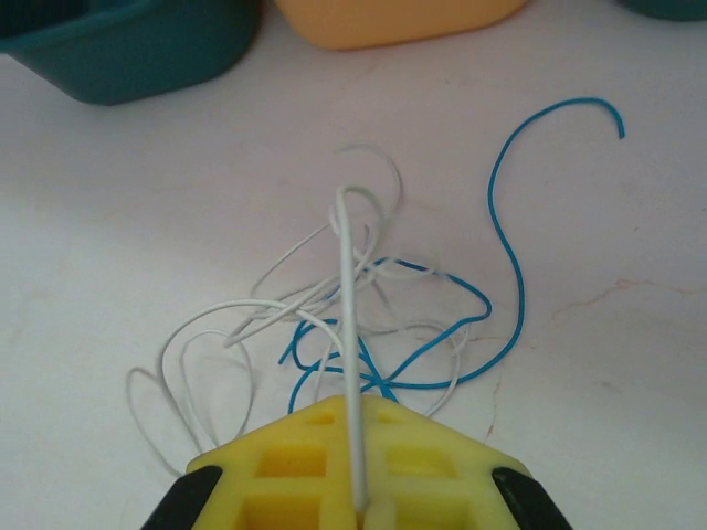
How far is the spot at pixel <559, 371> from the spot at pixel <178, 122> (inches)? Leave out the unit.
9.7
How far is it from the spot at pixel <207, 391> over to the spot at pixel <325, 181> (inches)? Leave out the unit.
4.5
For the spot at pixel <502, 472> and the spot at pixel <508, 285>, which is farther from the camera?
spot at pixel <508, 285>
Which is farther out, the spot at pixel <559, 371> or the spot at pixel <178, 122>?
spot at pixel <178, 122>
